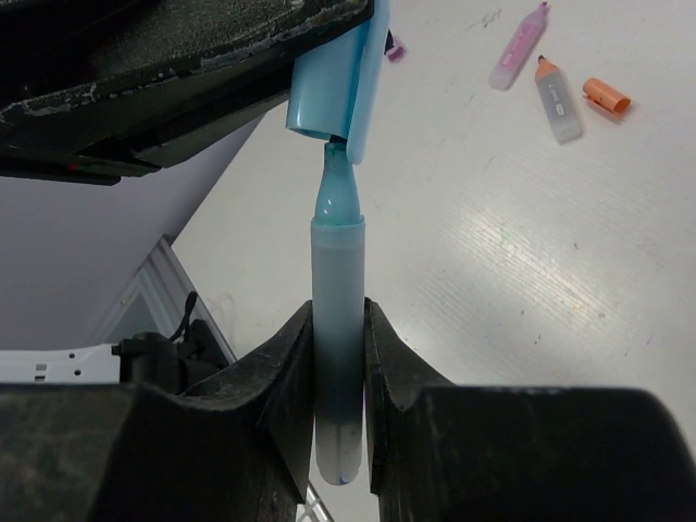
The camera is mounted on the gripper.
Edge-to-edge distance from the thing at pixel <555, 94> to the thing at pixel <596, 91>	11 millimetres
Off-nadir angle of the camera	37°
